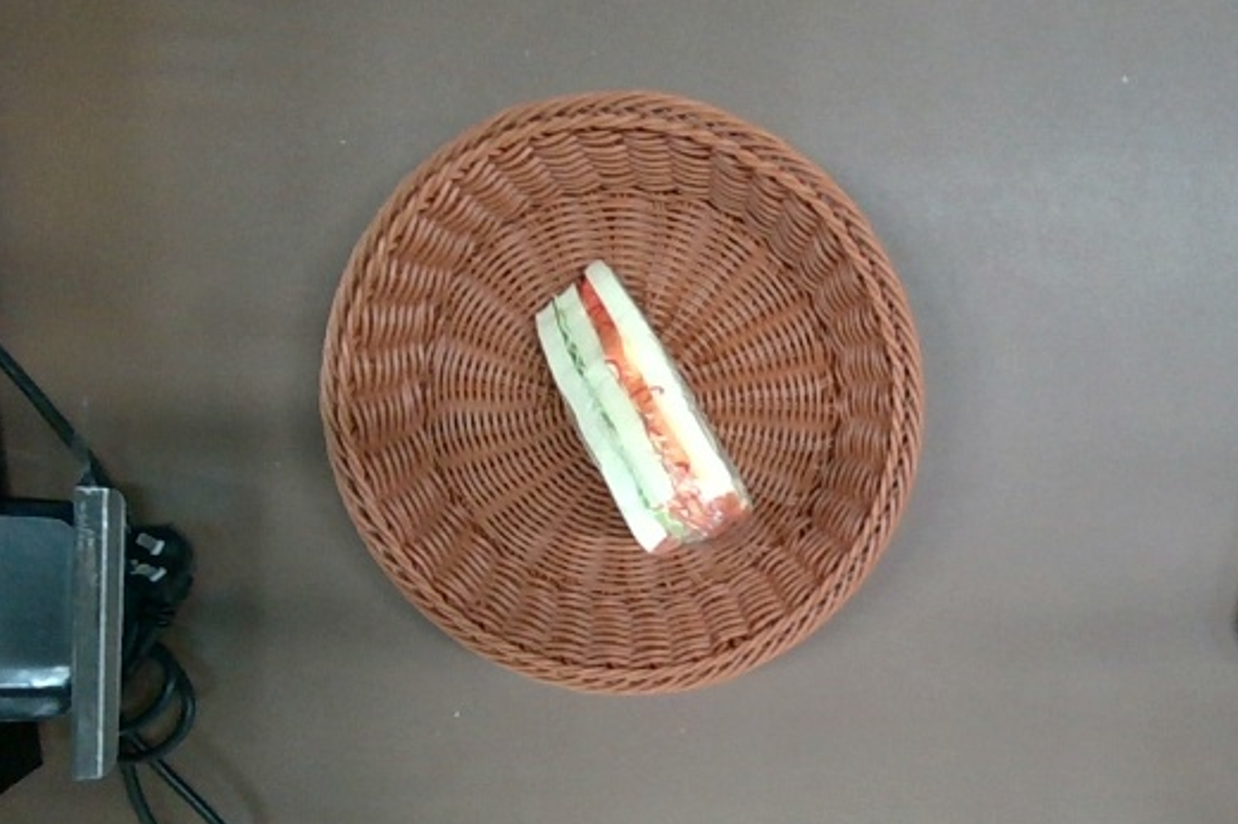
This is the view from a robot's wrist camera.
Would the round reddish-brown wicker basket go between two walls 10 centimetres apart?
no
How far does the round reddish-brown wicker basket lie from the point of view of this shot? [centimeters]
Close to 47.2 centimetres.
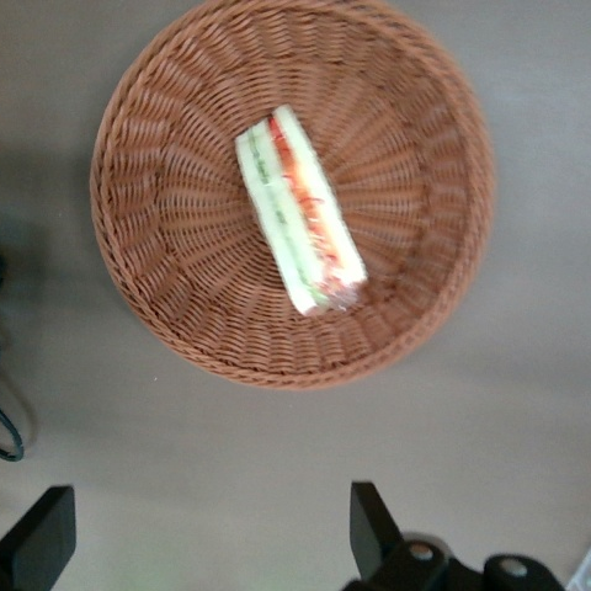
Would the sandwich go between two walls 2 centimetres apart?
no
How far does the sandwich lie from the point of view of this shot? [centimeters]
Close to 31.2 centimetres.
